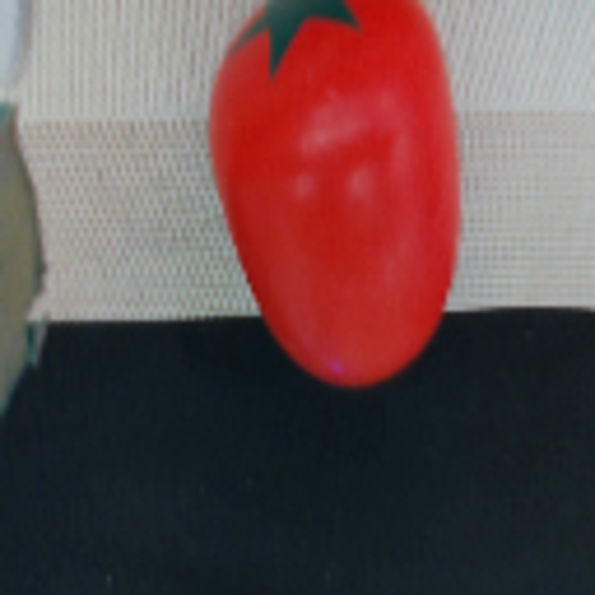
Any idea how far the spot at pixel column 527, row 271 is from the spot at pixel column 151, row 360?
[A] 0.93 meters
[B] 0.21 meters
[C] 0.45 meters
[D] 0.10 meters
D
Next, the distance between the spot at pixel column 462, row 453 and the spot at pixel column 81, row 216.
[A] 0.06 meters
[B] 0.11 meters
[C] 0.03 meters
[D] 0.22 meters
B
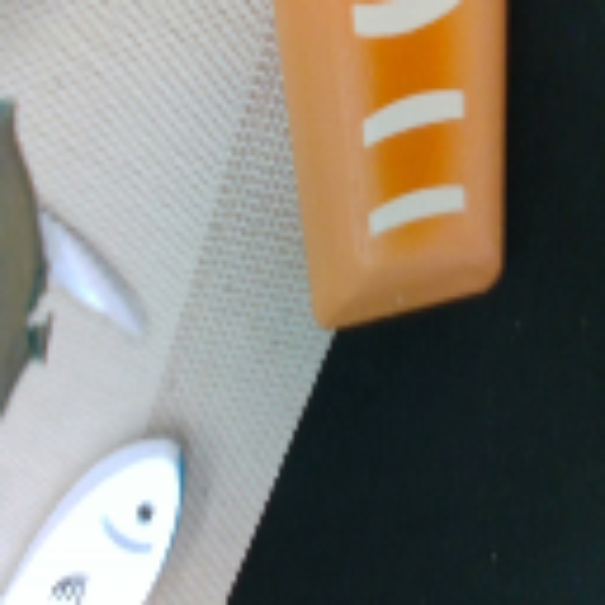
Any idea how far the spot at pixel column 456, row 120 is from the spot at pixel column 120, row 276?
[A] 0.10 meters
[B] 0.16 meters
A
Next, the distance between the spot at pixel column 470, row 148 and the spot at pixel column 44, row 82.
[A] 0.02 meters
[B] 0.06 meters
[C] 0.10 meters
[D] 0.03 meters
C
